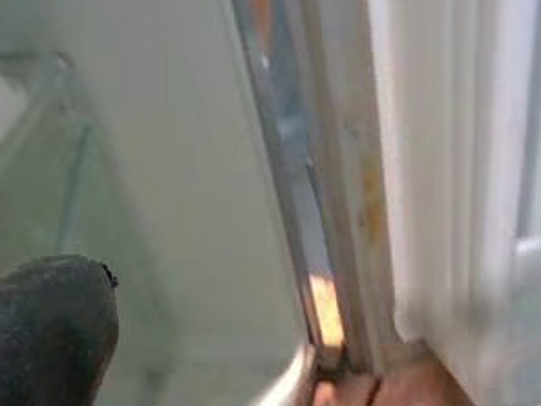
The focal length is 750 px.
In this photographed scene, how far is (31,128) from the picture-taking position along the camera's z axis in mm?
320

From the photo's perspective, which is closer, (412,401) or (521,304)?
(521,304)

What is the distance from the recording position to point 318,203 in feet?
1.241

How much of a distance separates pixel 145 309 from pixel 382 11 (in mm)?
238

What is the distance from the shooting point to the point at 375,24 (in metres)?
0.288

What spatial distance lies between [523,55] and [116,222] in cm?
23.8

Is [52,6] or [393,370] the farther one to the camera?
[393,370]

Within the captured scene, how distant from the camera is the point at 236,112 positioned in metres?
0.350

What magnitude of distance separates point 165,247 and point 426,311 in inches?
5.91

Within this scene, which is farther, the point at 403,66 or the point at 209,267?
the point at 209,267

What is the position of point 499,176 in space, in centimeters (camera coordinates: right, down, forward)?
(8.2, -0.9, 26.2)

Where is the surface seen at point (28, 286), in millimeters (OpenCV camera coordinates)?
(-28, 10, 86)

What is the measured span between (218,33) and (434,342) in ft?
0.664

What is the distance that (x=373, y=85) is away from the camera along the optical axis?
0.309 m

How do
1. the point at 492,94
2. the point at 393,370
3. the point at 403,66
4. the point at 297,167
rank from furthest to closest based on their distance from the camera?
the point at 393,370, the point at 297,167, the point at 403,66, the point at 492,94

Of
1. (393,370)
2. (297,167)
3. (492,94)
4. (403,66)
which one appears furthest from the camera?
(393,370)

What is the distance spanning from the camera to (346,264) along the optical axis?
40.1 cm

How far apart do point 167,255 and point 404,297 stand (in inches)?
5.39

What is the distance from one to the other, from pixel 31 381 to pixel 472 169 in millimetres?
223

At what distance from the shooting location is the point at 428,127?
0.968 ft

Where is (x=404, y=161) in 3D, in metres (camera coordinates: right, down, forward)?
(0.061, -0.018, 0.334)

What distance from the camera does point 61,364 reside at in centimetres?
8.4

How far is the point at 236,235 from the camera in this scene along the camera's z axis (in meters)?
0.406
